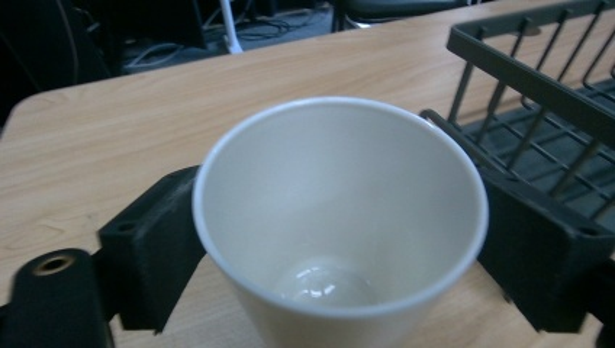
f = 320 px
- How far away from the viewer does the white paper cup at [338, 224] sit?
- Close to 137 mm.
